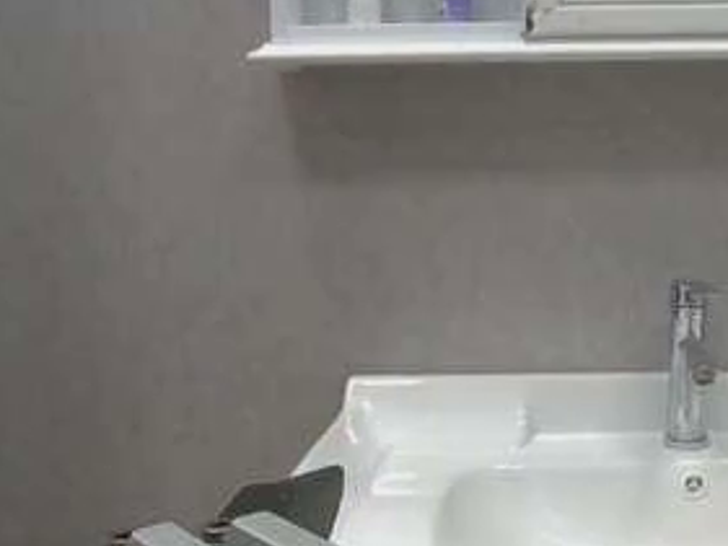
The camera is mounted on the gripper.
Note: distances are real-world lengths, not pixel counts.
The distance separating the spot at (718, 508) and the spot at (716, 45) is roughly 49.8 centimetres.
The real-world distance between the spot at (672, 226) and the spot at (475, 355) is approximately 28.2 centimetres.
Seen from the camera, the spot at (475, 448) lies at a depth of 114.9 centimetres.
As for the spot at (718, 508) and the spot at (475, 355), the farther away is the spot at (475, 355).
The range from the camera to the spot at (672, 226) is 116.7 centimetres.
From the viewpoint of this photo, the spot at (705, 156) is 115.0 centimetres away.
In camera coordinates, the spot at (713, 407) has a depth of 116.1 centimetres.
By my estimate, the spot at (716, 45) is 102.7 centimetres from the camera.
